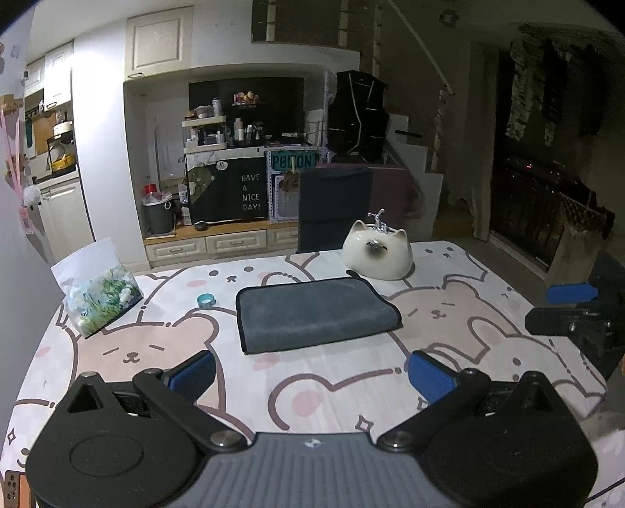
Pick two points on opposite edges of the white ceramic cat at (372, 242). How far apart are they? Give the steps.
Real size ≈ 17.2 cm
Edge pixels: (350, 231), (412, 262)
Size in pixels = √((412 − 350)² + (262 − 231)²) = 69 px
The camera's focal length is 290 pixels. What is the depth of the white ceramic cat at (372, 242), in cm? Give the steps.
Distance from the camera = focal length × real size / size in pixels = 290 × 17.2 / 69 = 72.3 cm
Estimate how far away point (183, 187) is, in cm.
211.2
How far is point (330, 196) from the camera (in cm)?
136.2
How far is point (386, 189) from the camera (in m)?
2.09
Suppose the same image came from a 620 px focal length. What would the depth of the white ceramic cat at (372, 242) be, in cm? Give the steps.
Distance from the camera = focal length × real size / size in pixels = 620 × 17.2 / 69 = 154.6 cm
